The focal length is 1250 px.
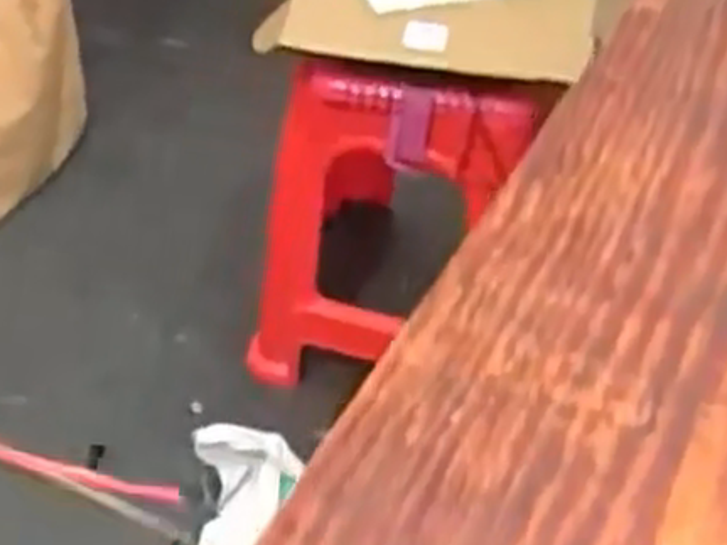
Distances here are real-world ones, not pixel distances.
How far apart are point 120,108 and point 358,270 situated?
1.543 feet

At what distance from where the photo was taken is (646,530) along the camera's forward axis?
0.69 meters

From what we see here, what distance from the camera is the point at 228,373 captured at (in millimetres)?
1751

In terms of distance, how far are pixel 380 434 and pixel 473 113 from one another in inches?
29.86

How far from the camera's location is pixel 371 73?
1.39 m

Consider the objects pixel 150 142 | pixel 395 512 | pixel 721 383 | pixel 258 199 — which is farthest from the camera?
pixel 150 142

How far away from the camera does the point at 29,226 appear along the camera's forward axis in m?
2.01

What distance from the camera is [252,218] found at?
176.4 cm

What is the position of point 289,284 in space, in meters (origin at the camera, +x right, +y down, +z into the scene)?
(-0.097, 0.016, 1.634)

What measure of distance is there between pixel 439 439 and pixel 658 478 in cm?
12.8

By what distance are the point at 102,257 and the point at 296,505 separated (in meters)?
1.33

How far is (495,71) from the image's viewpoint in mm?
1319

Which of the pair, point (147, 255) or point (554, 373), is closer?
point (554, 373)

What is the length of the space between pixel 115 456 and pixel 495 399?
37.97 inches

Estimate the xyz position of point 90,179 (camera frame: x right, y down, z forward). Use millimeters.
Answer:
(-444, -151, 2052)

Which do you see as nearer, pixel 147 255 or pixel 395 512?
pixel 395 512

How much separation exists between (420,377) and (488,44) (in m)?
0.65

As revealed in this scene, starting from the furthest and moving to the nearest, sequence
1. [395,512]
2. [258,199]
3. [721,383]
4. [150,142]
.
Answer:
1. [150,142]
2. [258,199]
3. [721,383]
4. [395,512]

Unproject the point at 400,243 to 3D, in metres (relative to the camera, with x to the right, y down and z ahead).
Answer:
(0.060, -0.046, 2.020)

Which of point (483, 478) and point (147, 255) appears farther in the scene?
point (147, 255)

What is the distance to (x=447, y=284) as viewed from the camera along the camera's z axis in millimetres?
821

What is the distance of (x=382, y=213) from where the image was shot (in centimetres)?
200.7

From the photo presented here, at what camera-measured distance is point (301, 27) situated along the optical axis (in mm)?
1346
